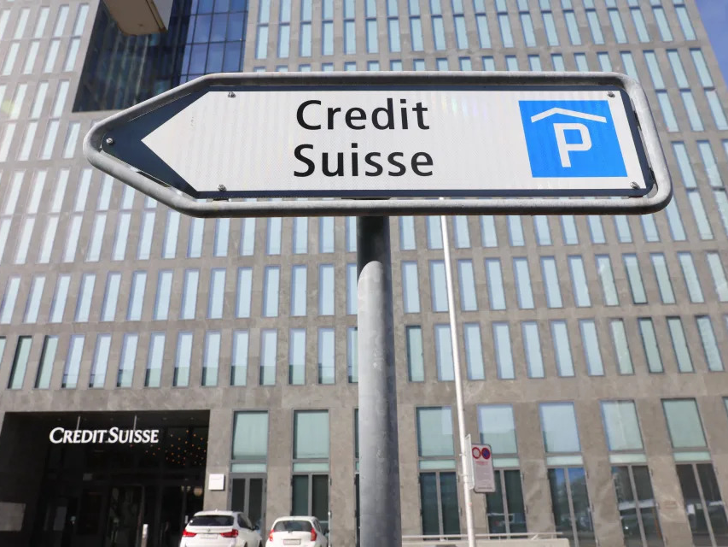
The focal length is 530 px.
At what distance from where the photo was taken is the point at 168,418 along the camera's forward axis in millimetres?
29512

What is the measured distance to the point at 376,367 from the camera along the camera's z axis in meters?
1.41

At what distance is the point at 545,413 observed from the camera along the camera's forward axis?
27.3 meters

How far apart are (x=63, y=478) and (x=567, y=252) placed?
3201 centimetres

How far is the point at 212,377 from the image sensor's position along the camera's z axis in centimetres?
2847

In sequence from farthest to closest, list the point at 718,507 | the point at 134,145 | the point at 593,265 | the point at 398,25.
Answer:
the point at 398,25 → the point at 593,265 → the point at 718,507 → the point at 134,145

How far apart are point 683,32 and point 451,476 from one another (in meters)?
32.9

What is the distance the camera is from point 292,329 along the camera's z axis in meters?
29.4

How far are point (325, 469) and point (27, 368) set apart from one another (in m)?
17.3

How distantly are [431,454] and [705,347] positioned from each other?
15454 mm

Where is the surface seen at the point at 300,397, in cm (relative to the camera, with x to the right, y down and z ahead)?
(-335, 656, 2801)

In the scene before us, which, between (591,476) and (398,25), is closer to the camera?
(591,476)

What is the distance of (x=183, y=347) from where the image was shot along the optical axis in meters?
29.0

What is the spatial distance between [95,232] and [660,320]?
32.8 metres

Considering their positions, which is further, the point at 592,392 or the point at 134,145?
the point at 592,392

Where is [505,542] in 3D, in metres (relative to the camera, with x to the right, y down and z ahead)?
(4.86, 9.23, 18.43)

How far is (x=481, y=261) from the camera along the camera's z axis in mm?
30830

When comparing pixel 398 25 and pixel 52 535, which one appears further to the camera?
pixel 398 25

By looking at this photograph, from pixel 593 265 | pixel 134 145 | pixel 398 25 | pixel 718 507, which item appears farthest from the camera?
pixel 398 25

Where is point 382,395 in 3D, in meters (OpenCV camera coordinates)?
(0.05, 0.32, 1.39)

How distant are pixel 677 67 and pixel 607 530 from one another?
29.0m

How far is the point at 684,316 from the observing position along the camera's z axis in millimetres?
28905

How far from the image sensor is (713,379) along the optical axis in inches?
1088
